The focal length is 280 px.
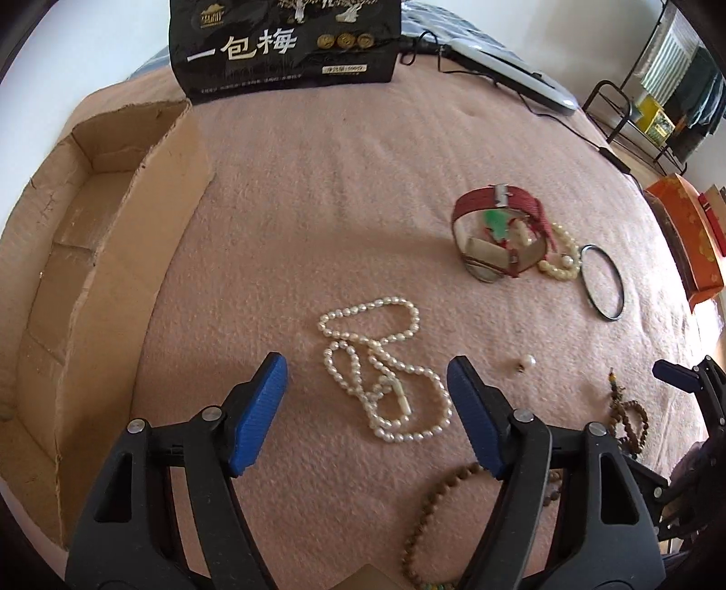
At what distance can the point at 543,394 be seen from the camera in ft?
0.434

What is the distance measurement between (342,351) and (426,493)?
0.277 feet

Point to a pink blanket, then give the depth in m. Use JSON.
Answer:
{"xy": [363, 191], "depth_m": 0.175}

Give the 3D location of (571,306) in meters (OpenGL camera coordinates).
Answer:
(0.147, -0.014, -0.159)

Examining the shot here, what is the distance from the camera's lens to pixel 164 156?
0.101m

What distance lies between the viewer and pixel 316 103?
21.8 cm

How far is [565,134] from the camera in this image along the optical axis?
0.280 m

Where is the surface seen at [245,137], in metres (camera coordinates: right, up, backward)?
(-0.097, 0.121, -0.190)

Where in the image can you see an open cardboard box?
(91, 254)

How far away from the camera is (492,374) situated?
0.135m

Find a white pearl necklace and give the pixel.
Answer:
[386, 381]

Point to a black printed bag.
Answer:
(282, 46)

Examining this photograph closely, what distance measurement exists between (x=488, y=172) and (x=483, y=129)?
7.3 cm

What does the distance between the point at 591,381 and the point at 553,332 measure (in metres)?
0.052

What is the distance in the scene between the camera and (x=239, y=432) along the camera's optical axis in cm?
6.6

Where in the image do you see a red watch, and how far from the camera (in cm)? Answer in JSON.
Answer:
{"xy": [499, 236], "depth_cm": 17.3}

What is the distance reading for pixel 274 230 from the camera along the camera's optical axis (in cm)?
15.6

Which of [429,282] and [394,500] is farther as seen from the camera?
[429,282]

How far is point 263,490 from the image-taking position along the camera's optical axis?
0.100 m

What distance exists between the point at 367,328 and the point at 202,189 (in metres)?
0.140

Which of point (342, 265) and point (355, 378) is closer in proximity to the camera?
point (355, 378)

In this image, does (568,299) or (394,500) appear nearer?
(394,500)
